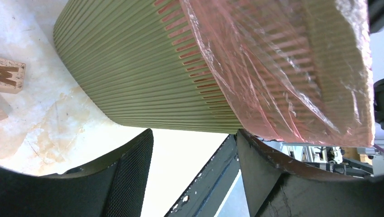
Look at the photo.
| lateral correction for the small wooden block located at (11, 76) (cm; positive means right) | -18.6 |
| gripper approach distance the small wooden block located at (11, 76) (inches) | 2.7 |
